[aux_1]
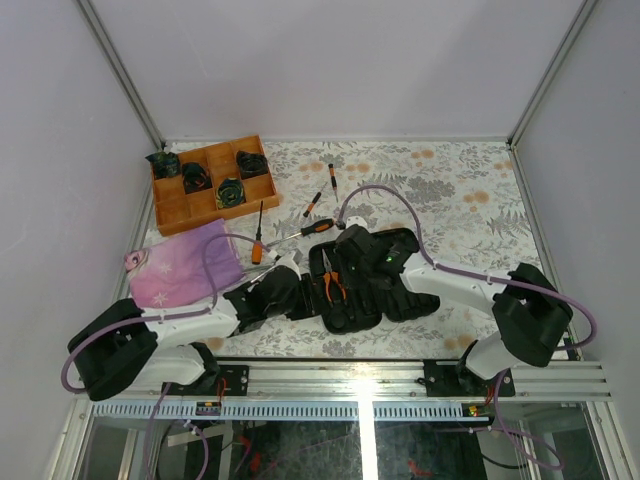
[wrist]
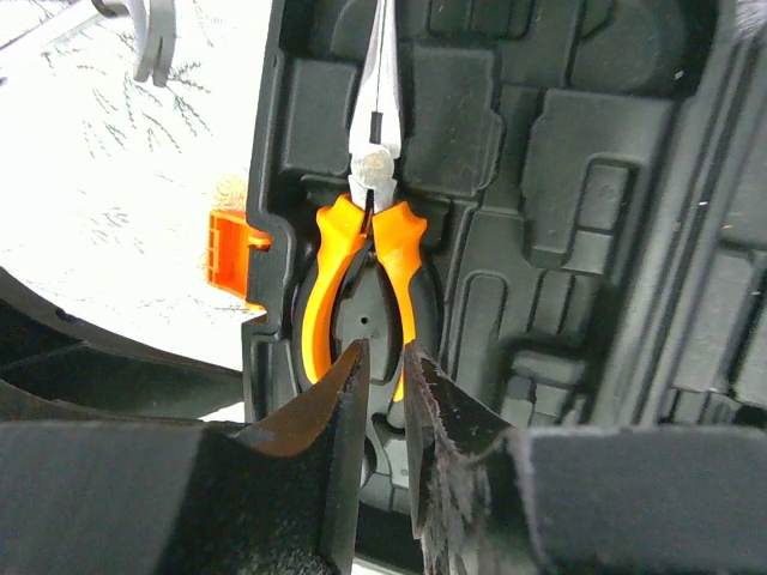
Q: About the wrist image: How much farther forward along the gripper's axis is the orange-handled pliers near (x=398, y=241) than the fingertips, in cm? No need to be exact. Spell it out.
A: four centimetres
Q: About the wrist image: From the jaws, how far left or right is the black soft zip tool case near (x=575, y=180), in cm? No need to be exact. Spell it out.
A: six centimetres right
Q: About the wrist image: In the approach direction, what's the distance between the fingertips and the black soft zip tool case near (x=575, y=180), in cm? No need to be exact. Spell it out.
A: five centimetres
